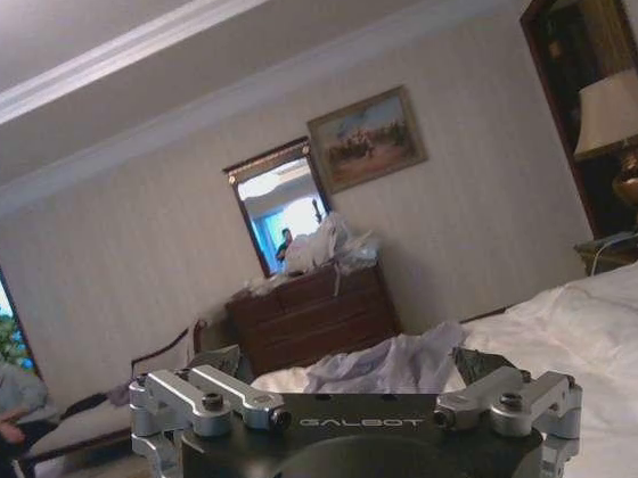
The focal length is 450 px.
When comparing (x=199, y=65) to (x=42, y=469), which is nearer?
(x=199, y=65)

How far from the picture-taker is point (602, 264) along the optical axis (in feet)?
6.40

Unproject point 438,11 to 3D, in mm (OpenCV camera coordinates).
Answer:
(921, -1760, 3461)

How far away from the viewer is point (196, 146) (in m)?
3.80

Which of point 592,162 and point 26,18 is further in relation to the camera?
point 592,162

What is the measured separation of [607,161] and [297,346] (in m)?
2.53

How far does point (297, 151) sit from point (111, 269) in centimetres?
197.6

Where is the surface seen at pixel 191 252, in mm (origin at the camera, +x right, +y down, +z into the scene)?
(-1093, 113, 3851)

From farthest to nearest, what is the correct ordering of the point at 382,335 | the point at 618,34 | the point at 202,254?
the point at 202,254 > the point at 382,335 > the point at 618,34

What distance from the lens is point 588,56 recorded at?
2954 millimetres

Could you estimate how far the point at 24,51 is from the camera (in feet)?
8.29

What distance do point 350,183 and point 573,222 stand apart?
174.5 cm

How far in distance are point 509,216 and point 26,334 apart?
4.41 metres

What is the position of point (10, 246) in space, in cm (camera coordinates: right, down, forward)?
(-285.2, 6.8, 411.7)

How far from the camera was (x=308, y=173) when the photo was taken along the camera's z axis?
3.63 m

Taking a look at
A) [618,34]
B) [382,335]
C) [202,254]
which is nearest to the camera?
[618,34]

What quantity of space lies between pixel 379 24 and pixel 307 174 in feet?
4.24

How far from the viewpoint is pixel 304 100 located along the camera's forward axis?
364.8 cm

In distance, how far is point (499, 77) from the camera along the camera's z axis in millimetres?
3421

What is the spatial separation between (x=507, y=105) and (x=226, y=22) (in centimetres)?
214.7

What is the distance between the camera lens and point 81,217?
399.2 centimetres

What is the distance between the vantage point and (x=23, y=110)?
9.447 ft

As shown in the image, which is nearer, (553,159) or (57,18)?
(57,18)
